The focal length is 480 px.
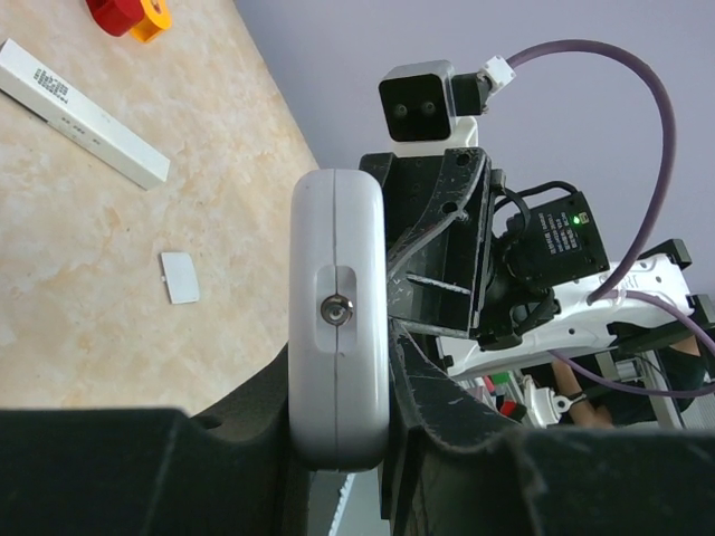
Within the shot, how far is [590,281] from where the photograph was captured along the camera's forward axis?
419 mm

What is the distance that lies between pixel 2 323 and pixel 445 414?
1.104ft

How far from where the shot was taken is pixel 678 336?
48.5 cm

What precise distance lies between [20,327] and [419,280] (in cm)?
27.2

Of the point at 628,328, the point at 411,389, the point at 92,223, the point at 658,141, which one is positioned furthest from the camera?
the point at 658,141

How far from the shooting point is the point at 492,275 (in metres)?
0.335

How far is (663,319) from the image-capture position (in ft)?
1.575

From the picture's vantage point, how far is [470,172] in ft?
0.815

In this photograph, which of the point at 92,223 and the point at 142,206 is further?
the point at 142,206

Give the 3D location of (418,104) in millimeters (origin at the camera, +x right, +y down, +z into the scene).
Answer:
(36, -97, 285)

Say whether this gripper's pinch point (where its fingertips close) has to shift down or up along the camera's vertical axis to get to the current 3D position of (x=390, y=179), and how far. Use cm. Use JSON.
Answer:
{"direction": "up", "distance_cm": 7.0}

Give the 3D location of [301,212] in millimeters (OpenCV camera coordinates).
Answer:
(-10, -10, 85)

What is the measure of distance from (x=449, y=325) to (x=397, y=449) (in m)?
0.160

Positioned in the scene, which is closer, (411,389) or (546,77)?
(411,389)

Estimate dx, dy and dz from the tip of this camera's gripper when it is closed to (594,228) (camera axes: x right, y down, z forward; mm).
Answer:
(151, -44, 154)

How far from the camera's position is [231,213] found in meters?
0.557

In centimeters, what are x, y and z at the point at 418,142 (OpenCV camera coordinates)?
(3.7, -7.7, 29.7)

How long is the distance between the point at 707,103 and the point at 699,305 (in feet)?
1.224

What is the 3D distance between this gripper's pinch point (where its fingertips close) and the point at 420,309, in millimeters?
92

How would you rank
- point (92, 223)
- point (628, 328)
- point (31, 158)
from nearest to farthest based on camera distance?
point (31, 158), point (92, 223), point (628, 328)

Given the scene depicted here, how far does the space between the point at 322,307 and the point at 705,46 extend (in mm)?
793

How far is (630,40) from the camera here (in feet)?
2.168

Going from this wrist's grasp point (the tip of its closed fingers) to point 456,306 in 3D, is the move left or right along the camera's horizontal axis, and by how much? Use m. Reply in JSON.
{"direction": "right", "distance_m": 0.052}

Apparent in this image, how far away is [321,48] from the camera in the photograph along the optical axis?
772mm

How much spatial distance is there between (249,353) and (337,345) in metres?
0.453

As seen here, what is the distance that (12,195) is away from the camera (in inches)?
13.35
